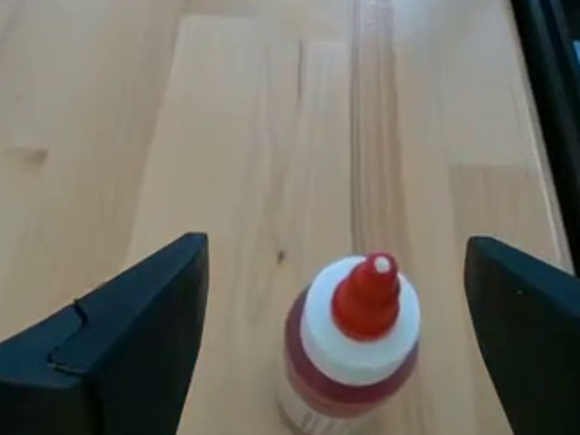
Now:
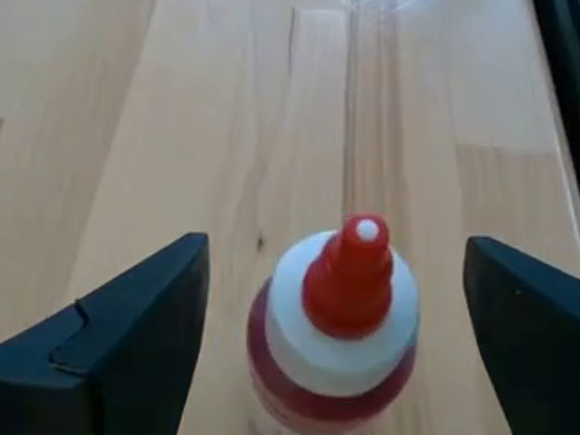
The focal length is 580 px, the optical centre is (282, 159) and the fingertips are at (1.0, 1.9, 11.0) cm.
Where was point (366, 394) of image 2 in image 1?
[380, 384]
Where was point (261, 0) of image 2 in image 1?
[271, 33]
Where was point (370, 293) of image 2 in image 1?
[382, 309]
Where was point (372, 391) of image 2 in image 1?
[384, 381]
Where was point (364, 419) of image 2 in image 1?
[378, 404]
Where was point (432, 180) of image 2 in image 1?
[429, 199]
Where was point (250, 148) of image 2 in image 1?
[267, 172]
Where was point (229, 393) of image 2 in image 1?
[259, 381]
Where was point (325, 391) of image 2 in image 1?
[347, 381]
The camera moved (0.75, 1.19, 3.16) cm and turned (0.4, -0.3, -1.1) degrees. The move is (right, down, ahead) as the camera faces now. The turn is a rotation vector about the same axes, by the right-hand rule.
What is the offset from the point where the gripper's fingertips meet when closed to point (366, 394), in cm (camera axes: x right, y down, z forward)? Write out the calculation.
Match in image 1: (380, 384)
Lens distortion: small
Without the rotation = (380, 384) rotated by (-0.4, 0.3, 1.1) degrees = (379, 391)
Shift in x = 379 − 366 = 13 px
Pixels from centre = 379 − 282 = 97 px
Depth = (focal length × move right − pixels from centre × move ahead) ÷ shift = (580 × 0.75 − 97 × 3.16) ÷ 13 = (435 − 306.52) ÷ 13 = 128.48 ÷ 13 = 9.9 cm
Right of the camera = (x − centre x) × depth ÷ focal length = (366 − 282) × 9.9 ÷ 580 = 1.4 cm
Down from the camera = (y − centre y) × depth ÷ focal length = (394 − 159) × 9.9 ÷ 580 = 4.0 cm
Offset = (right, down, depth) − fingertips = (1.4, 4.0, 9.9) − (1.0, 1.9, 11.0) = (0.4, 2.1, -1.1) cm
Would closing now pinch that exact spot? maybe
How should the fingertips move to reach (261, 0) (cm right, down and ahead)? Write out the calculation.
Match in image 1: (271, 33)
Lens distortion: small
Without the rotation = (271, 33) rotated by (-0.4, 0.3, 1.1) degrees = (276, 37)
Shift in y = 37 − 0 = 37 px
Pixels from centre = 37 − 159 = -122 px
Depth = (focal length × move down − pixels from centre × move ahead) ÷ shift = (580 × 1.19 − (-122) × 3.16) ÷ 37 = (690.2 − (-385.52)) ÷ 37 = 1075.72 ÷ 37 = 29.1 cm
Right of the camera = (x − centre x) × depth ÷ focal length = (261 − 282) × 29.1 ÷ 580 = -1.1 cm
Down from the camera = (y − centre y) × depth ÷ focal length = (0 − 159) × 29.1 ÷ 580 = -8.0 cm
Offset = (right, down, depth) − fingertips = (-1.1, -8.0, 29.1) − (1.0, 1.9, 11.0) = (-2.1, -9.9, 18.1) cm
Would closing now pinch that exact spot? no
